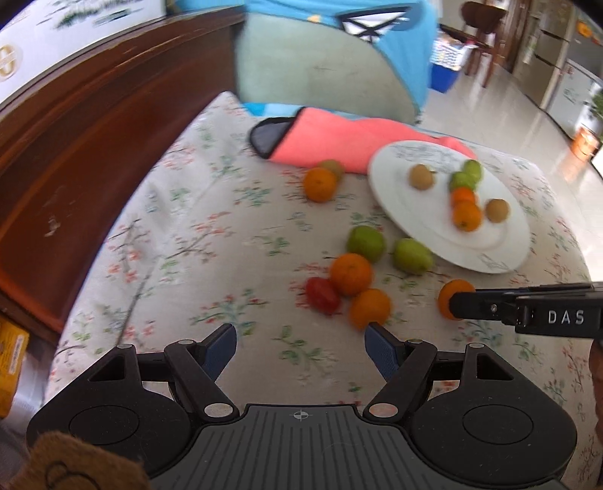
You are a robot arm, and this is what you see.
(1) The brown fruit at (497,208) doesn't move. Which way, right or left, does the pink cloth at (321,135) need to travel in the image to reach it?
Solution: Right.
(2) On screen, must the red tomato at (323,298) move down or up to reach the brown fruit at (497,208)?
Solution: Up.
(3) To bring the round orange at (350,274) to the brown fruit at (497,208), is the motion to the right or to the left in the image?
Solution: Right.
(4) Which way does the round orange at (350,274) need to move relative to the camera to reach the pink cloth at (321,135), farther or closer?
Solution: Farther.
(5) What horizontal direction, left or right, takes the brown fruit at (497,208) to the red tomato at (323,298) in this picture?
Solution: Left.
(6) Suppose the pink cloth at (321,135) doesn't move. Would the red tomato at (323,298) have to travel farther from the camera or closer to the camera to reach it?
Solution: Farther.
